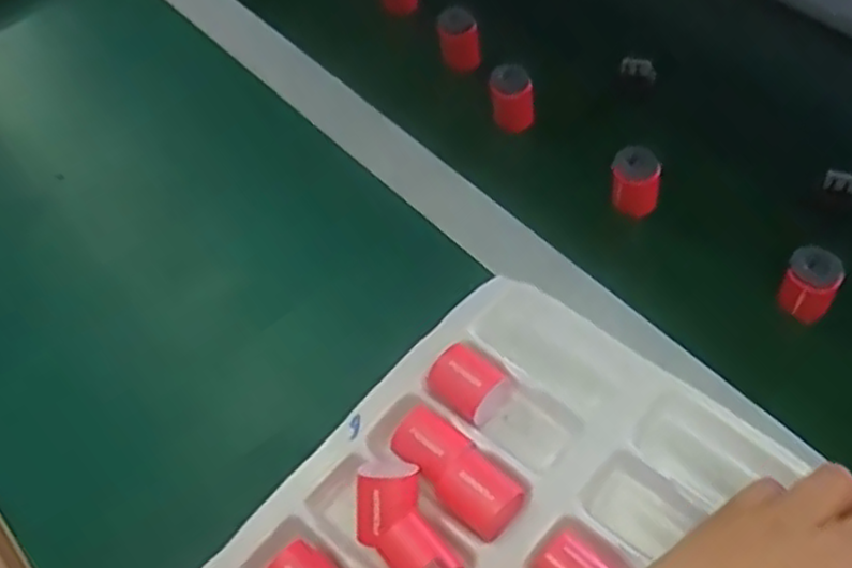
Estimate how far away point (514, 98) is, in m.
0.555
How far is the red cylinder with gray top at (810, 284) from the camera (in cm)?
47.0
